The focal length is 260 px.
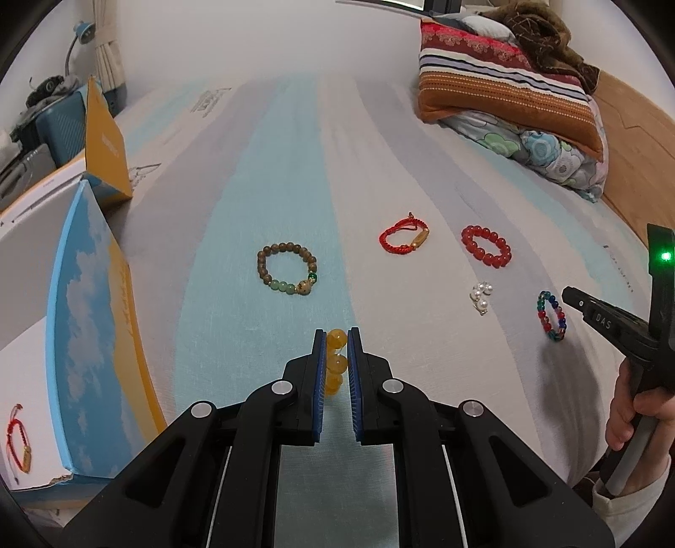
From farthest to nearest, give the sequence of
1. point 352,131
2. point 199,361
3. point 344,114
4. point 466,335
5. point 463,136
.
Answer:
point 463,136, point 344,114, point 352,131, point 466,335, point 199,361

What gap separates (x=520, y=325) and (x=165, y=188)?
51.6cm

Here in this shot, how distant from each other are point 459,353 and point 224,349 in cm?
19.4

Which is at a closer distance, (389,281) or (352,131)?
(389,281)

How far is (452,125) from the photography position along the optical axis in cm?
68.4

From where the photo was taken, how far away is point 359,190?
0.35 metres

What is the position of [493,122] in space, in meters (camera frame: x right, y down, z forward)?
(0.493, -0.484, 0.595)

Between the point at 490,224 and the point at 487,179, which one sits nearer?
the point at 490,224

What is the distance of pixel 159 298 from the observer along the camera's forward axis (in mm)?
203

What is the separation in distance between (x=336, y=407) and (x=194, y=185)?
0.36 metres

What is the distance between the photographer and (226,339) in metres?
0.19

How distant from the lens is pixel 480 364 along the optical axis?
193 millimetres

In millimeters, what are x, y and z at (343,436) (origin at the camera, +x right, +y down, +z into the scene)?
(5, 109, 153)

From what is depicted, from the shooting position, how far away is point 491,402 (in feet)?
0.56

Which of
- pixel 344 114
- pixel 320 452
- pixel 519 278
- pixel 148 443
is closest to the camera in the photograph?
pixel 148 443

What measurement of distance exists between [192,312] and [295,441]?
179mm

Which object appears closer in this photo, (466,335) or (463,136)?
(466,335)

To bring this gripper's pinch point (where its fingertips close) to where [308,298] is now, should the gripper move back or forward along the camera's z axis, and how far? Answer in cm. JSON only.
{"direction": "forward", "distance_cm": 9.1}

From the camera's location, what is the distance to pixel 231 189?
0.33m

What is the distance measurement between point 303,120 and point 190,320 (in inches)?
22.02

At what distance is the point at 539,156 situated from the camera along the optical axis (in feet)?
1.79

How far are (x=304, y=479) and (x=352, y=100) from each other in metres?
0.92

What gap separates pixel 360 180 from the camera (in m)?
0.37

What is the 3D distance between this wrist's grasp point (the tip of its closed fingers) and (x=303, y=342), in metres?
0.07

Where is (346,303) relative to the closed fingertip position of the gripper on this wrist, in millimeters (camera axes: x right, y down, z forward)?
(9, -12, 91)

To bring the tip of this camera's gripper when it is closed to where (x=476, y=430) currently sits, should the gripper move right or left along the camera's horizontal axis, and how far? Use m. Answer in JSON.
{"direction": "right", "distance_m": 0.037}

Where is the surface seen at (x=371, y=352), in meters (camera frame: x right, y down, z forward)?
(0.028, 0.059, 0.195)
